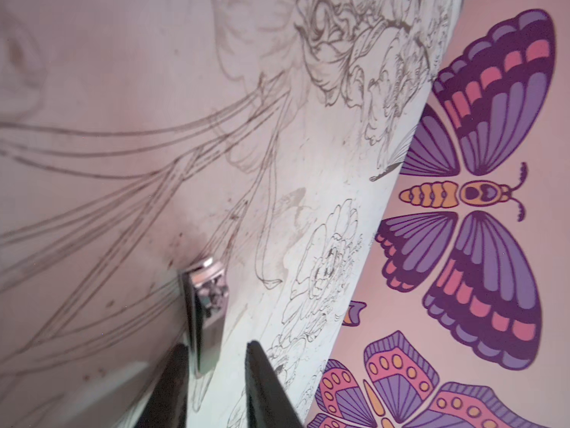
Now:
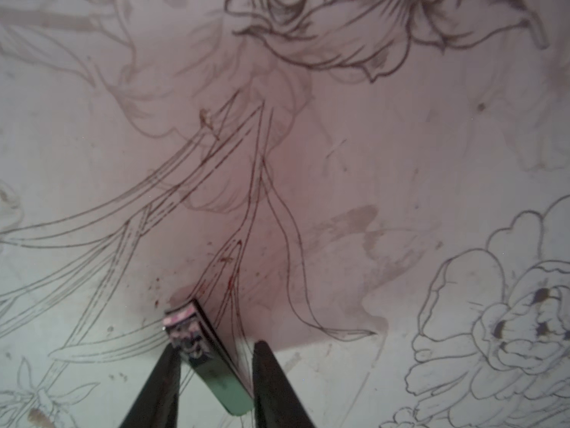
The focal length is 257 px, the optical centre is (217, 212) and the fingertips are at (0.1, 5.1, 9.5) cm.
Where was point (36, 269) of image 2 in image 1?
[29, 207]
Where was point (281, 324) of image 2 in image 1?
[246, 278]
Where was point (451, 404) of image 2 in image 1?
[293, 326]
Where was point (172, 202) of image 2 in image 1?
[218, 151]
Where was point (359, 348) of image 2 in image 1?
[273, 294]
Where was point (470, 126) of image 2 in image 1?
[339, 152]
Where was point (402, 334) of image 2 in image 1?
[290, 280]
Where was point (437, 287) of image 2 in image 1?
[308, 247]
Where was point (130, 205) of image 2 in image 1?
[185, 141]
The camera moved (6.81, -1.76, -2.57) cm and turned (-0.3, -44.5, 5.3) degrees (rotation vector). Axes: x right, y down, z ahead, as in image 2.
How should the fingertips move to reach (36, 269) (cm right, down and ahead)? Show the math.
Same point in image 1: (29, 207)
Lens distortion: small
Corrected for the turn = (29, 207) rotated by (0.3, 44.5, -5.3) degrees = (255, 212)
Shift in x = 255 - 36 = 219 px
Pixels from centre = 255 - 217 = 38 px
Depth = (focal length * move right - pixels from centre * move ahead) / shift = (257 * 6.81 - 38 * (-2.57)) / 219 = (1750.17 - (-97.66)) / 219 = 1847.83 / 219 = 8.4 cm
Right of the camera = (x - centre x) * depth / focal length = (36 - 217) * 8.4 / 257 = -5.9 cm
Down from the camera = (y - centre y) * depth / focal length = (269 - 212) * 8.4 / 257 = 1.9 cm
From the fingertips = (right, down, depth) - fingertips = (-5.9, 1.9, 8.4) - (0.1, 5.1, 9.5) = (-6.0, -3.2, -1.1) cm
Would the fingertips close on that exact spot? no
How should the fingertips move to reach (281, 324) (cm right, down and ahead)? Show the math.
Same point in image 1: (246, 278)
Lens distortion: small
Corrected for the turn = (246, 278) rotated by (0.3, 44.5, -5.3) degrees = (546, 297)
Shift in x = 546 - 281 = 265 px
Pixels from centre = 546 - 217 = 329 px
Depth = (focal length * move right - pixels from centre * move ahead) / shift = (257 * 6.81 - 329 * (-2.57)) / 265 = (1750.17 - (-845.53)) / 265 = 2595.7 / 265 = 9.8 cm
Right of the camera ≈ 2.4 cm
Down from the camera ≈ 4.0 cm
From the fingertips = (right, down, depth) - fingertips = (2.4, 4.0, 9.8) - (0.1, 5.1, 9.5) = (2.3, -1.1, 0.3) cm
Would the fingertips close on that exact spot? maybe
